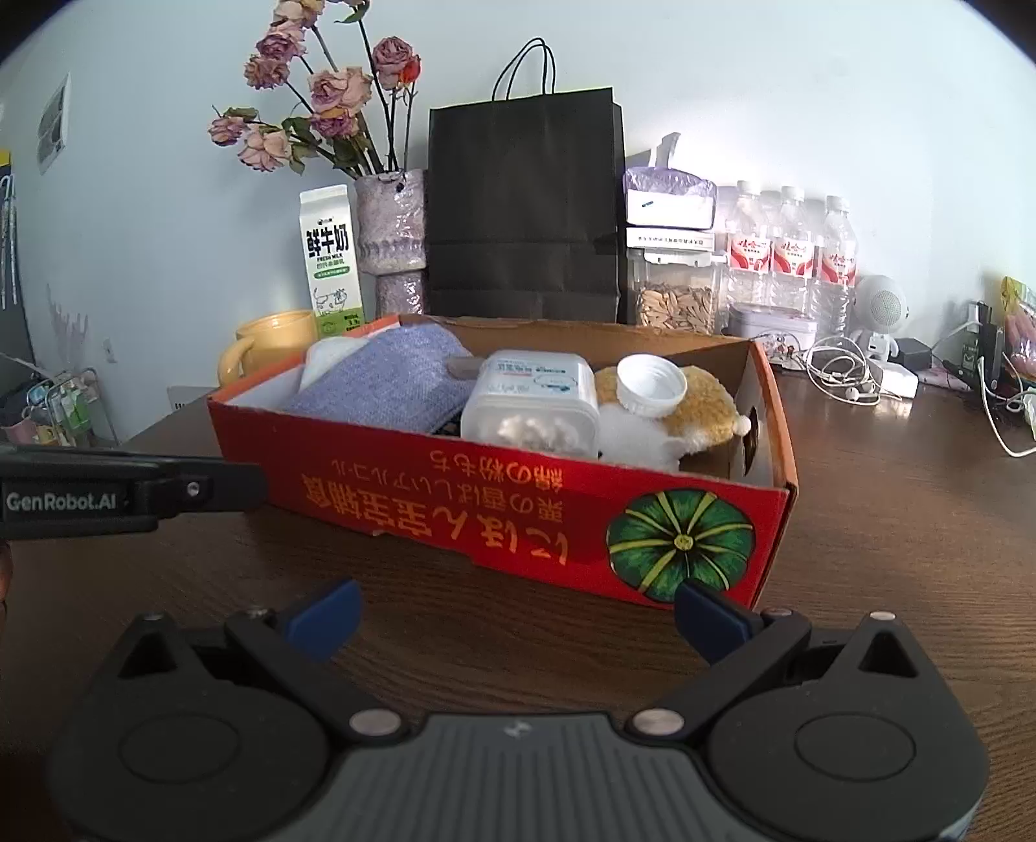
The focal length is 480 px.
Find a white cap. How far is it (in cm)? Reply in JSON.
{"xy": [651, 386], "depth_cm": 26.1}
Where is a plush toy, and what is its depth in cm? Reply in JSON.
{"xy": [687, 402], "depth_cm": 27.8}
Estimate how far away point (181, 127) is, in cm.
70.2
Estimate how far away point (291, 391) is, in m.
0.327
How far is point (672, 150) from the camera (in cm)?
43.0
